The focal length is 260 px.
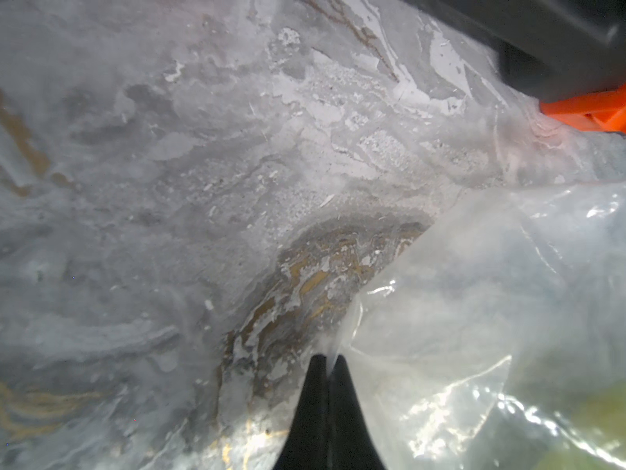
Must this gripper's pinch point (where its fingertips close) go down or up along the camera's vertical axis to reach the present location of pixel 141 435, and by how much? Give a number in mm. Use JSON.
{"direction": "down", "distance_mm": 18}

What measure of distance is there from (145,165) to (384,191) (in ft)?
0.317

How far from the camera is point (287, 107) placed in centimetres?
11.0

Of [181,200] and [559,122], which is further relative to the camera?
[559,122]

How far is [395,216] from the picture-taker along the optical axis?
0.406 feet

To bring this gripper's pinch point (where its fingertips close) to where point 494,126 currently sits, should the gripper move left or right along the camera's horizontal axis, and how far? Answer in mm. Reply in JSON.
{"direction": "right", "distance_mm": 98}

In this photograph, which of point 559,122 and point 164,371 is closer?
point 164,371

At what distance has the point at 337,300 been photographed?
116mm

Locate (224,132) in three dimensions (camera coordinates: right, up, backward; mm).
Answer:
(-34, 37, -103)

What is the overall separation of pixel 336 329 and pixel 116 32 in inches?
5.22

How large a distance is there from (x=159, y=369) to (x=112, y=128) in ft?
0.262

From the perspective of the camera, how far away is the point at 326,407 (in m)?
0.074

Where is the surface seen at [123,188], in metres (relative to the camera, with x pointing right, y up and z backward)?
(-0.065, 0.015, -0.095)

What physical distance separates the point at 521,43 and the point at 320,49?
0.093 meters

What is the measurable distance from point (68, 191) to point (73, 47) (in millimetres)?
45

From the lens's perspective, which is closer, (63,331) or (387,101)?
(63,331)

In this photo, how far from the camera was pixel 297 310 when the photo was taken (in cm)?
11.1

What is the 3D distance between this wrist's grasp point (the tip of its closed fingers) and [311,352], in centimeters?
1.7

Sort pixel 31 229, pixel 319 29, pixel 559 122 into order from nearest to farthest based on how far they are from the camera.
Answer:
pixel 31 229 < pixel 319 29 < pixel 559 122

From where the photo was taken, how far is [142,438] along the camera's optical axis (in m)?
0.097

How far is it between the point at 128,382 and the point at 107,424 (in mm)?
13

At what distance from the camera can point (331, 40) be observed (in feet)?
0.377

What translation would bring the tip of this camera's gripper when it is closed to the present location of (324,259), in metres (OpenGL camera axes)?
(-0.002, 0.036, -0.017)

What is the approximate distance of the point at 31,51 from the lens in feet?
0.287

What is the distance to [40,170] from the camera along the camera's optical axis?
0.291ft

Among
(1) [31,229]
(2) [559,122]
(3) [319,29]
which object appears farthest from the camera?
(2) [559,122]

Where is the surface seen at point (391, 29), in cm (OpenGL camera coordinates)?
(3.9, 9.5, -12.3)
